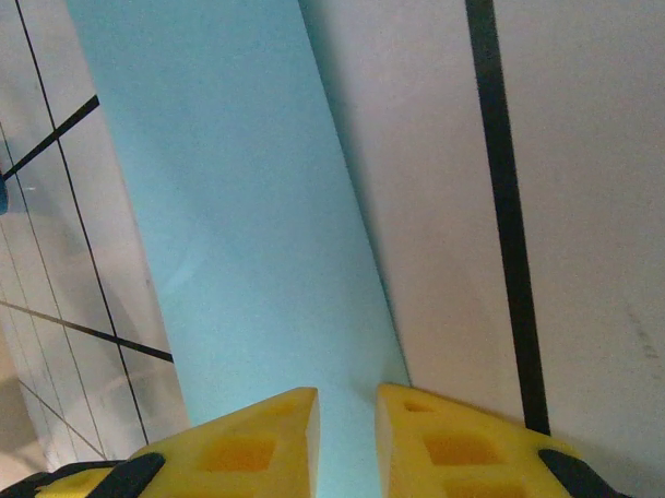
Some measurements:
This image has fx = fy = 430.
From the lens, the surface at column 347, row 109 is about 3.2 inches away.
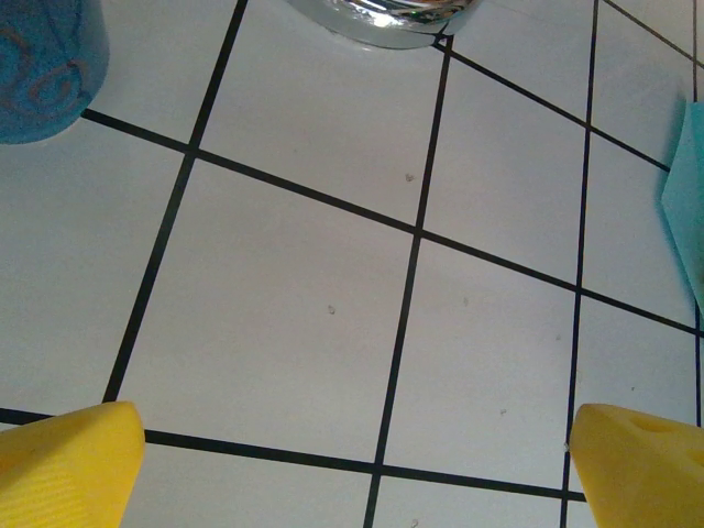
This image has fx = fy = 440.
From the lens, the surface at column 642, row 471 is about 2.9 inches away.
